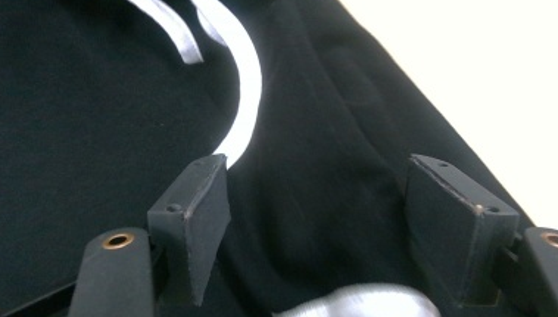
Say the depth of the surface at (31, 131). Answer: 15.9 cm.
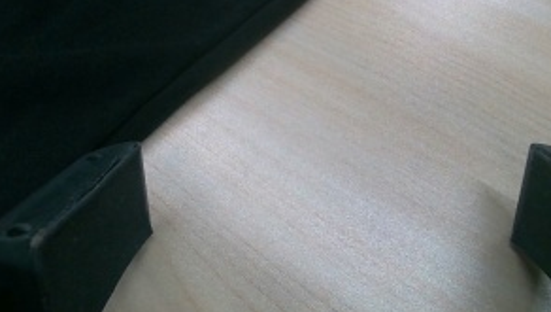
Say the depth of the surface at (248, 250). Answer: 10.5 cm.
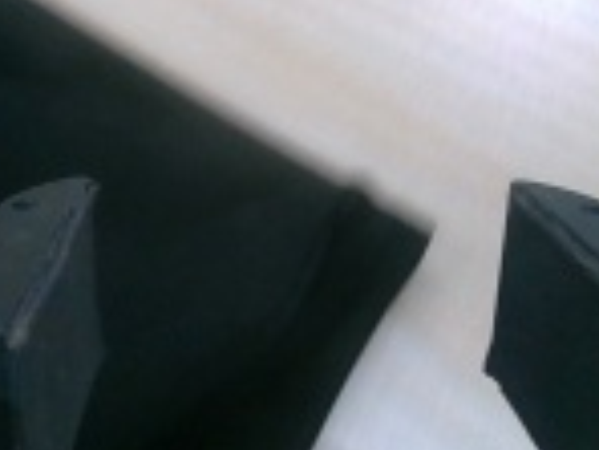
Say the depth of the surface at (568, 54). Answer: 20.7 cm.
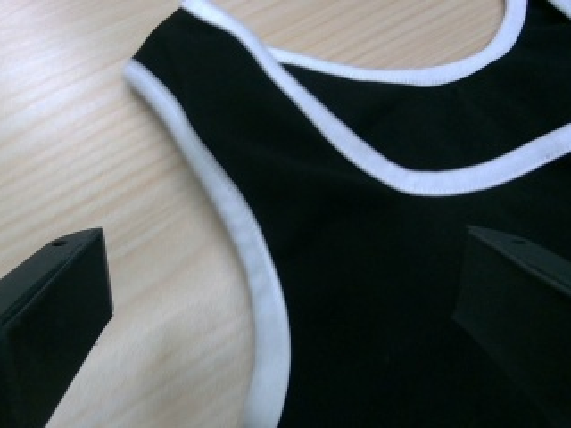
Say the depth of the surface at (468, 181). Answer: 16.3 cm.
